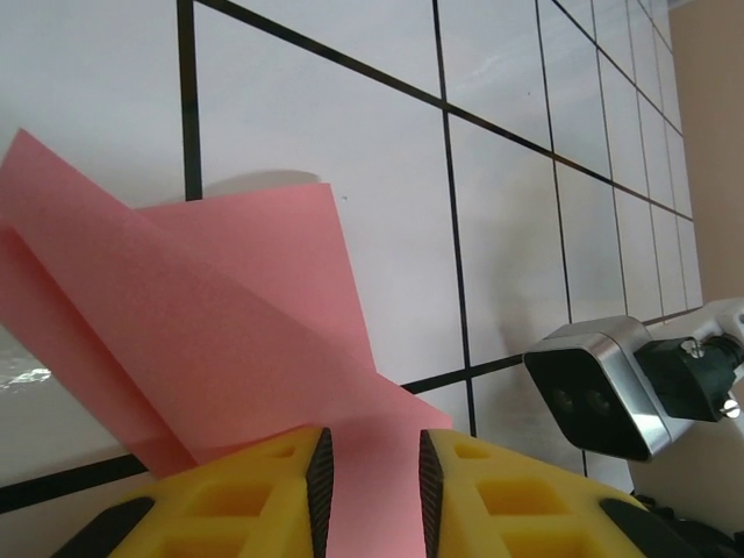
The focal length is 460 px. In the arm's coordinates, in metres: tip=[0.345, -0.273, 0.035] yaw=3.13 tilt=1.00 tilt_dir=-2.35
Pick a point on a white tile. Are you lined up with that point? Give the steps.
White tile: at (507, 209)
Spot straight below the gripper: (332, 441)
Gap right in the image ≈ 0.108 m
Gap up in the image ≈ 0.084 m
Image right, in the arm's axes = (cos(yaw), sin(yaw)) = (cos(3.13), sin(3.13)) = (-1.000, 0.012)
Image up, in the arm's axes = (-sin(yaw), cos(yaw)) = (-0.012, -1.000)
Move = gap right · image right + gap up · image up = 0.108 · (-1.000, 0.012) + 0.084 · (-0.012, -1.000) = (-0.109, -0.083) m
Goal = tip + move = (0.345, -0.273) + (-0.109, -0.083) = (0.236, -0.356) m
Length of the move = √((-0.109)² + (-0.083)²) = 0.137 m
Lined up (within 0.02 m)? 0.137 ≥ 0.02, so no
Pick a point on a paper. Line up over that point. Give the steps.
Paper: at (238, 342)
Spot straight below the gripper: (332, 441)
Gap right in the image ≈ -0.022 m
Gap up in the image ≈ 0.022 m
Image right, in the arm's axes = (cos(yaw), sin(yaw)) = (cos(3.13), sin(3.13)) = (-1.000, 0.012)
Image up, in the arm's axes = (-sin(yaw), cos(yaw)) = (-0.012, -1.000)
Move = gap right · image right + gap up · image up = -0.022 · (-1.000, 0.012) + 0.022 · (-0.012, -1.000) = (0.022, -0.022) m
Goal = tip + move = (0.345, -0.273) + (0.022, -0.022) = (0.367, -0.295) m
Length of the move = √(0.022² + (-0.022)²) = 0.031 m
Lined up before the move (within 0.02 m)? 0.031 ≥ 0.02, so no
